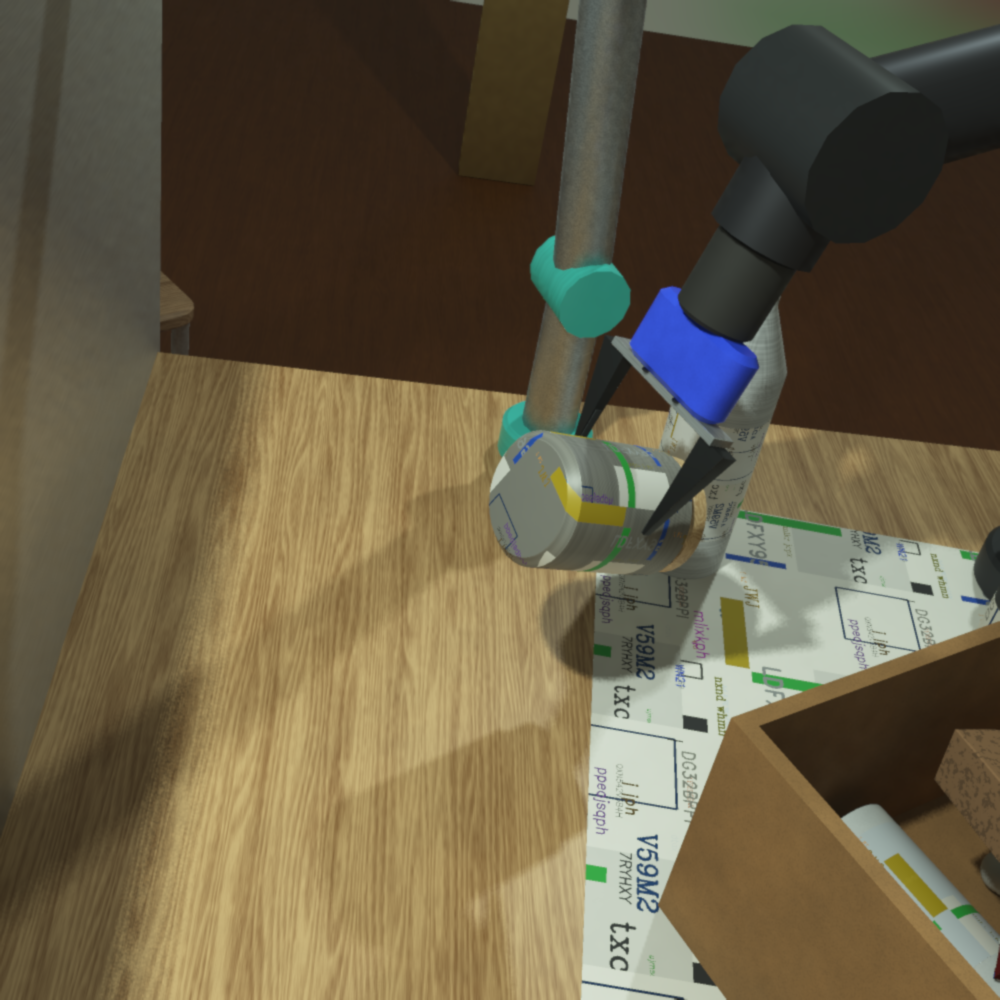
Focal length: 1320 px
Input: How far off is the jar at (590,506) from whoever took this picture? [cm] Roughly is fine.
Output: 79 cm.
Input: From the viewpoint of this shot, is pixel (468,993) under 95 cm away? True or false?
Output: True.
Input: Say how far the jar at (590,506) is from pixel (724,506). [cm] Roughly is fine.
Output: 26 cm.
